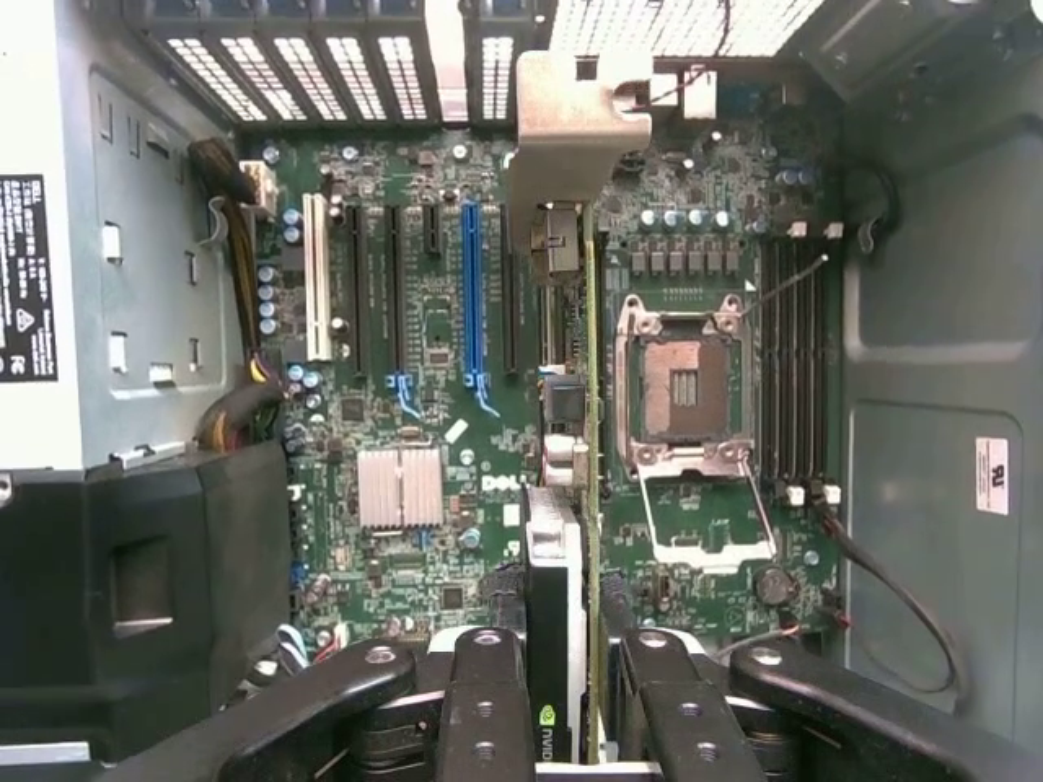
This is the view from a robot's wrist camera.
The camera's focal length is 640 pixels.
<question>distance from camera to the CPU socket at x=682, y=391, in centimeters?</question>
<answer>Close to 35.6 cm.</answer>
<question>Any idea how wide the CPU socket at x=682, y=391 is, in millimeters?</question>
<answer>77 mm or so.</answer>
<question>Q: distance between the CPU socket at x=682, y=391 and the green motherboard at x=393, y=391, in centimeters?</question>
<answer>approx 15.9 cm</answer>
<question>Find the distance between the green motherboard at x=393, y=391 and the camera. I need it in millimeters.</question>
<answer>About 349 mm.</answer>
